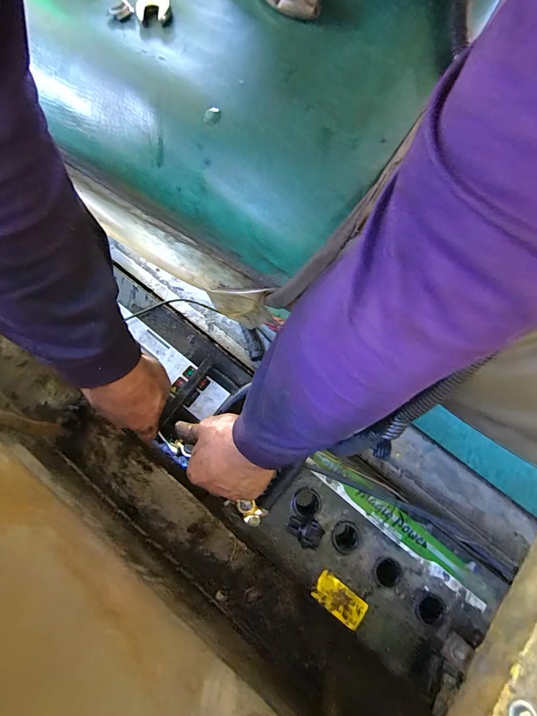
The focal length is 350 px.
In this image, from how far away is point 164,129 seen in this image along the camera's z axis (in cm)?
24.9

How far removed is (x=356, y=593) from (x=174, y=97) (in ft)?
1.742

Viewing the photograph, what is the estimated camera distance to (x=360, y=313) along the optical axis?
0.178 m

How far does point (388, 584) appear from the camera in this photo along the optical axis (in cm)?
42.3

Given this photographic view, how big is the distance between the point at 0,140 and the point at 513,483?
67.4 cm

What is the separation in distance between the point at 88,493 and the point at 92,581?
0.307 m

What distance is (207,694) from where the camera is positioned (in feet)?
0.667

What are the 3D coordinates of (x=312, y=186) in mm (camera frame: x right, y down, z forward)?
(30, -118, 234)

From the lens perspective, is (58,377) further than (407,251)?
Yes

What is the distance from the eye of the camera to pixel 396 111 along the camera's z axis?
0.774 feet

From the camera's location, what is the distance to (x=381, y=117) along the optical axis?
0.774 ft

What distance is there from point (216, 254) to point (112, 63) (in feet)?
0.516

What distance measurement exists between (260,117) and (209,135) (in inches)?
1.53

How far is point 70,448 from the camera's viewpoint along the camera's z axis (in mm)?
523

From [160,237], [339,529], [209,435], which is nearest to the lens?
[160,237]

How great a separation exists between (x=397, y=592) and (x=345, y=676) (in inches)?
4.52

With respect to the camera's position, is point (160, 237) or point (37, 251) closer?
point (37, 251)

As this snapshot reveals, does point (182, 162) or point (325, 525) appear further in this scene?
point (325, 525)

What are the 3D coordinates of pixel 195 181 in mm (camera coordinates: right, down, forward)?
(-53, -129, 250)

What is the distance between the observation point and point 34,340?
0.871 ft

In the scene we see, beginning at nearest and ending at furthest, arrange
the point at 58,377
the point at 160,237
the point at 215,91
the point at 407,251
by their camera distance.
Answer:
the point at 407,251 → the point at 215,91 → the point at 160,237 → the point at 58,377

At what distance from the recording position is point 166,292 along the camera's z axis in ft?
1.973

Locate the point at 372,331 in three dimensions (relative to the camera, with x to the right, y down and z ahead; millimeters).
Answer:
(53, -14, 174)
